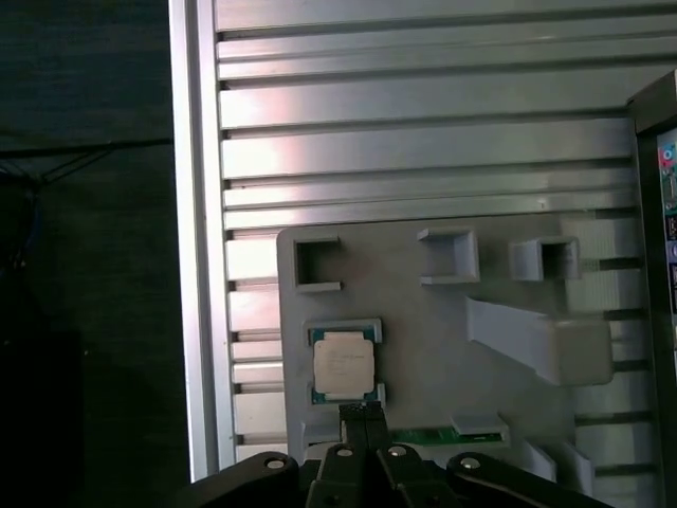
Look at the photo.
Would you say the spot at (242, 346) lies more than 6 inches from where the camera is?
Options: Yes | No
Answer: Yes
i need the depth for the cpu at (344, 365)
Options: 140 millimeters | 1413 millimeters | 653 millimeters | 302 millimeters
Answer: 302 millimeters
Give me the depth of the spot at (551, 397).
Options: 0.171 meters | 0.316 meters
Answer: 0.316 meters
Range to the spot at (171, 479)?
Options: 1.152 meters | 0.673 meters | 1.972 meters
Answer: 1.152 meters
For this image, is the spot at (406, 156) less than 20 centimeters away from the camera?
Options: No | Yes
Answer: No
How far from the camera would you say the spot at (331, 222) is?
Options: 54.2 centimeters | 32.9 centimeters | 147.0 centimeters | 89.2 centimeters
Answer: 32.9 centimeters
